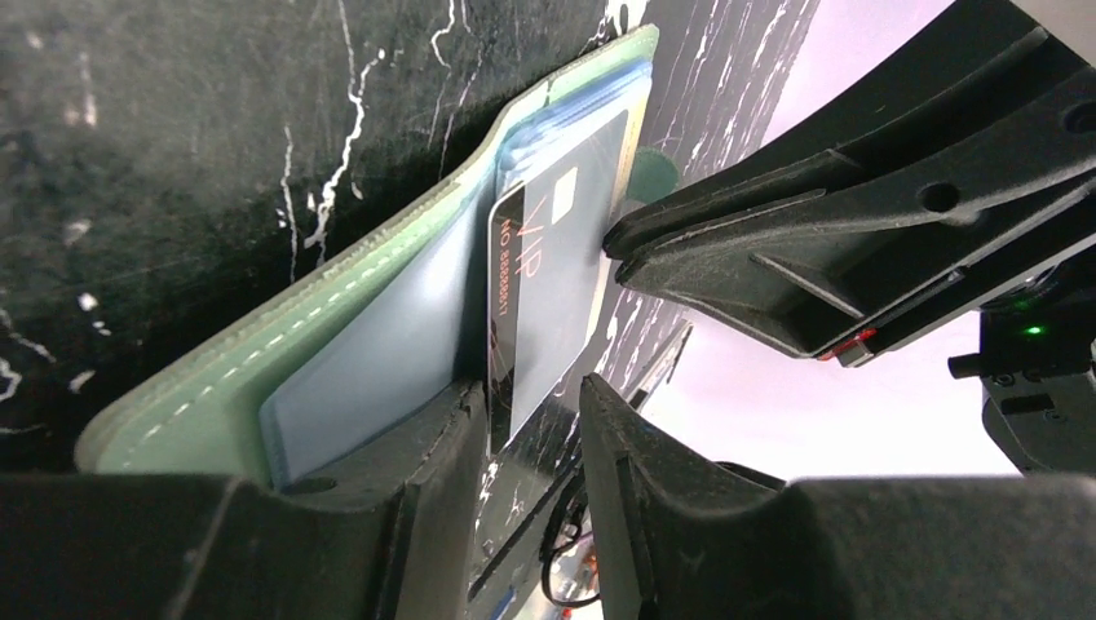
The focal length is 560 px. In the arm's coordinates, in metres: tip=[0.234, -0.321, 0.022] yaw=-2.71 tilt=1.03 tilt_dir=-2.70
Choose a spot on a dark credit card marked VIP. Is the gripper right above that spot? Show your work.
Dark credit card marked VIP: at (556, 284)
Going straight down, the gripper lands at: (525, 379)
Error right in the image ≈ 0.018 m
Error up in the image ≈ 0.020 m
Image right, in the arm's axes = (cos(yaw), sin(yaw)) = (cos(-2.71), sin(-2.71)) = (-0.908, -0.418)
Image up, in the arm's axes = (-sin(yaw), cos(yaw)) = (0.418, -0.908)
Move = error right × image right + error up × image up = 0.018 × (-0.908, -0.418) + 0.020 × (0.418, -0.908) = (-0.008, -0.026) m
Goal = tip + move = (0.234, -0.321) + (-0.008, -0.026) = (0.226, -0.347) m
Length of the move = √((-0.008)² + (-0.026)²) = 0.027 m
Lined up (within 0.02 m)? 0.027 ≥ 0.02, so no
